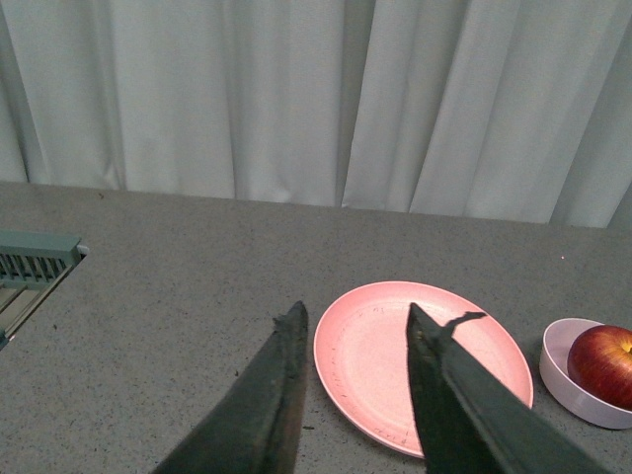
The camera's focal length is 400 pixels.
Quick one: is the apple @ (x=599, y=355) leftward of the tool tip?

no

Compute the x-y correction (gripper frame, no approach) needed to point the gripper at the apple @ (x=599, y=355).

right 27cm, down 22cm

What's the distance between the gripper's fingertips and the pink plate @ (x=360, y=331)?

approx. 38cm

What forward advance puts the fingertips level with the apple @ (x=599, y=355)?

approx. 20cm

